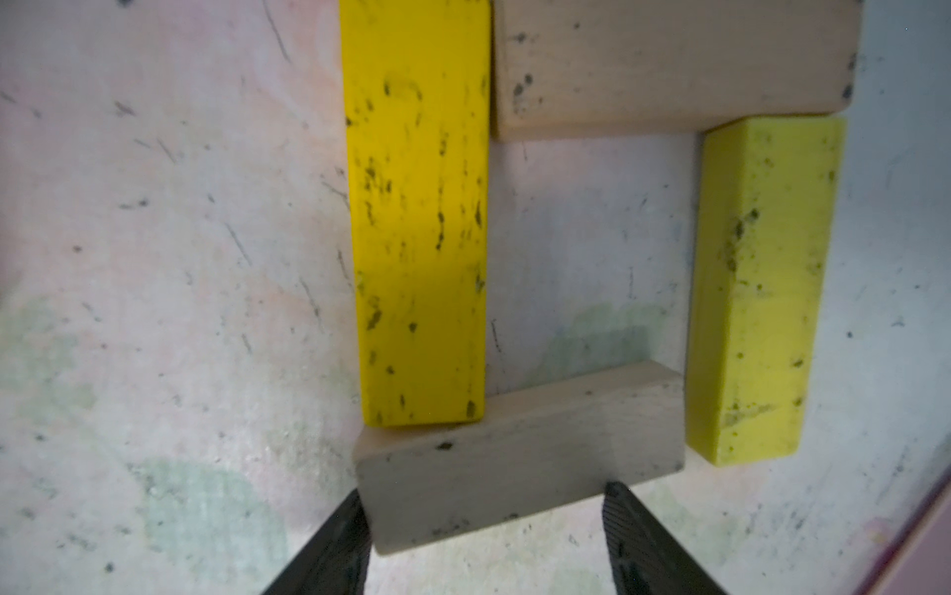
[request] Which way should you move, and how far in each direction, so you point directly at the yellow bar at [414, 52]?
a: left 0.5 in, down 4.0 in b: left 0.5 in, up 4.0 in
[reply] b
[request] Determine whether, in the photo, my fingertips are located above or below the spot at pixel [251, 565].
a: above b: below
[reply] a
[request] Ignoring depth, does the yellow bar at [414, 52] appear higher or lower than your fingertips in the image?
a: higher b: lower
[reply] a
